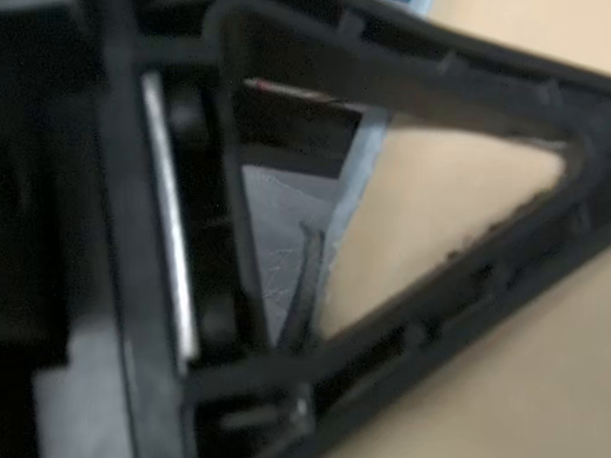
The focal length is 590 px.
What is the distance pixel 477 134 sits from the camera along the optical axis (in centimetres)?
9.8

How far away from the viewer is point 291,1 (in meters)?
0.087

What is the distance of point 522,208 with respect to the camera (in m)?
0.090

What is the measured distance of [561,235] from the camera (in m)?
0.086

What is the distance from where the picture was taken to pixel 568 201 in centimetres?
8.8

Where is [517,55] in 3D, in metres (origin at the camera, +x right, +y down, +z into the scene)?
(0.030, -0.023, 0.092)

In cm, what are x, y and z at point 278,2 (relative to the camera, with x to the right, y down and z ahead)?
(-0.4, -3.0, 8.6)

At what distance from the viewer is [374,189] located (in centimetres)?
9.7

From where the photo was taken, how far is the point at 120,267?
66 millimetres

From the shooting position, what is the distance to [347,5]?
86 millimetres

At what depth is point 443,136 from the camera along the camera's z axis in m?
0.098
